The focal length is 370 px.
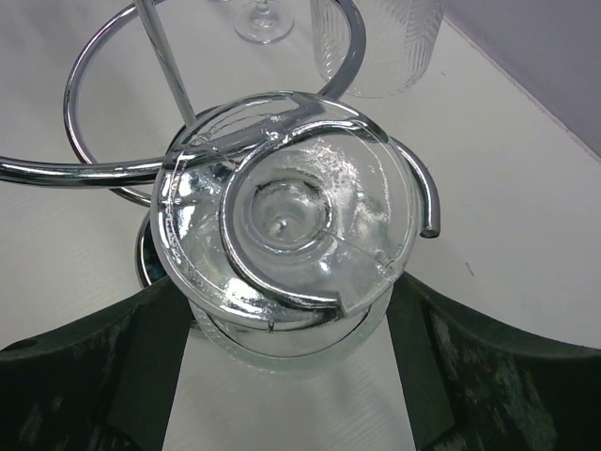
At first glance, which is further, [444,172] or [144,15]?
[444,172]

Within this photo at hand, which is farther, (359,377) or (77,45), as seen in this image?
(77,45)

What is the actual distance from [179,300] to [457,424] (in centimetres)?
9.7

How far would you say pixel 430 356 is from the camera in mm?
97

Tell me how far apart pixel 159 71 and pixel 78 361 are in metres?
0.396

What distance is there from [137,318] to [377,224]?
6.9 cm

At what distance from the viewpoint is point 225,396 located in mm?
278

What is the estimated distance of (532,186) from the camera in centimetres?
34.9

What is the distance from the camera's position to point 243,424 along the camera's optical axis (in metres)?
0.271

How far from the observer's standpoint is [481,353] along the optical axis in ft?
0.228

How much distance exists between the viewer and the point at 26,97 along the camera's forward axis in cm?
38.5

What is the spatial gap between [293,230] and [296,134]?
0.077 feet

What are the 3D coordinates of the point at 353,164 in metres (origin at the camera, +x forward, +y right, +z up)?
(0.085, 0.012, 0.014)

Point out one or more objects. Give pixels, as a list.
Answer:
- wine glass (286, 221)

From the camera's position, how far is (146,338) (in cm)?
10.5

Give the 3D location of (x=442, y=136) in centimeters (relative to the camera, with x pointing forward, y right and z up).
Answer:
(37.0, 14.1, 9.1)

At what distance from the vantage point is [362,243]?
0.079 m

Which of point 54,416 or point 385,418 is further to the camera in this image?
point 385,418
